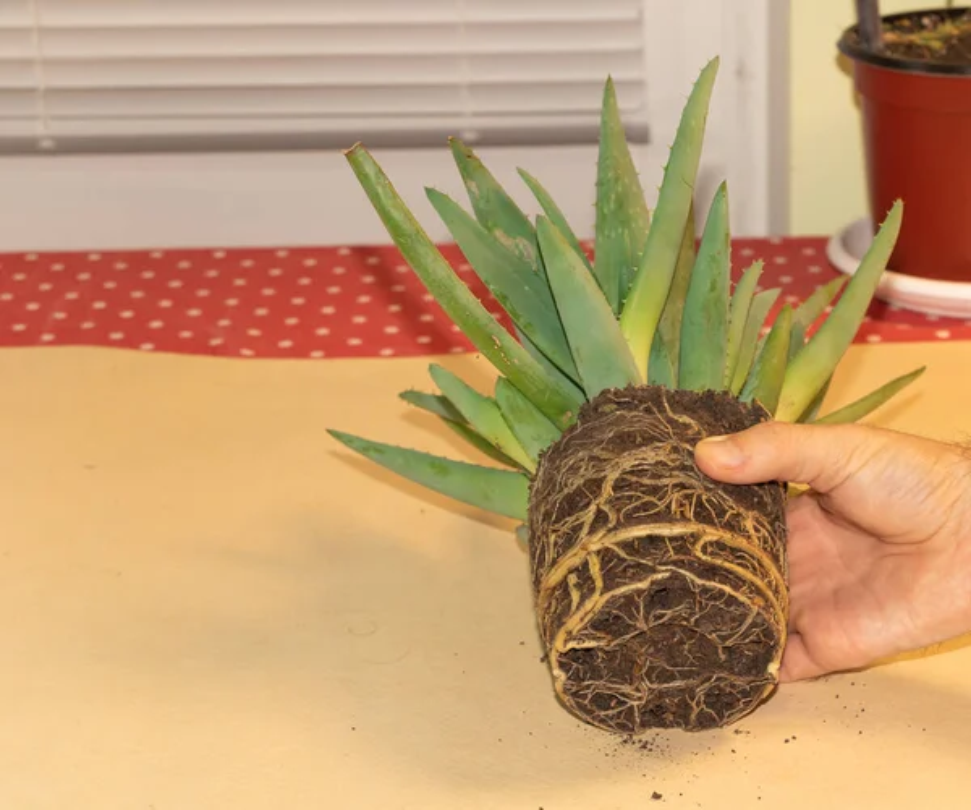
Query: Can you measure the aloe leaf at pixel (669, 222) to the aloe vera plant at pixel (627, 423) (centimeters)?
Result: 8.5 cm
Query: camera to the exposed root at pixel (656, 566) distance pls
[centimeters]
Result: 81.1 cm
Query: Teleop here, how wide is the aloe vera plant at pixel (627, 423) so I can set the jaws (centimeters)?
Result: 20.9 cm
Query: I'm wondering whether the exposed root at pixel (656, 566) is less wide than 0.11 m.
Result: Yes
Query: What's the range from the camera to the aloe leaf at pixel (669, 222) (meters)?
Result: 0.886 m
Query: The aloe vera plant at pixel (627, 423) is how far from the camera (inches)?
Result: 33.4 in
